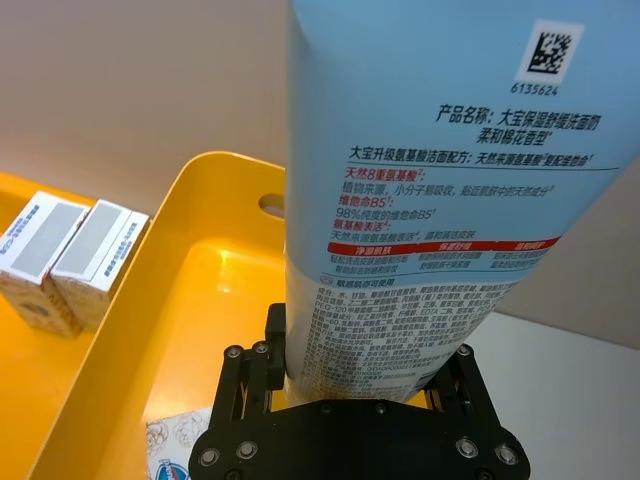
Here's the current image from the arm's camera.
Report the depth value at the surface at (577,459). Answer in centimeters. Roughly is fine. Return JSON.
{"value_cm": 40}
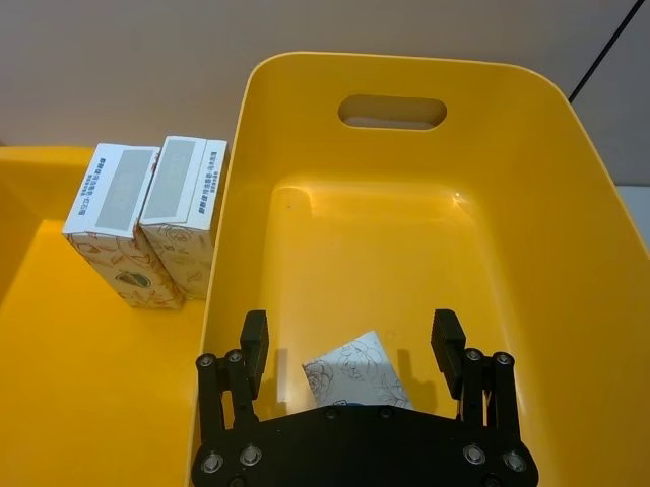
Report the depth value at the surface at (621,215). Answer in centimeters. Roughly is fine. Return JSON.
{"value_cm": 21}
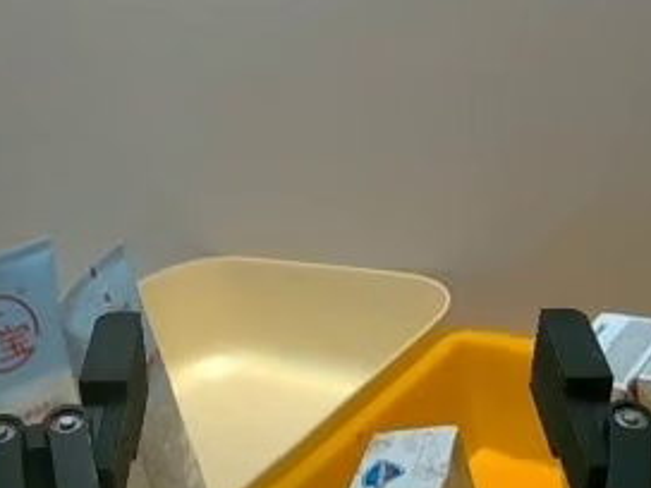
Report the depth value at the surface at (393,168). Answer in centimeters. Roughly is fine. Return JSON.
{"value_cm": 58}
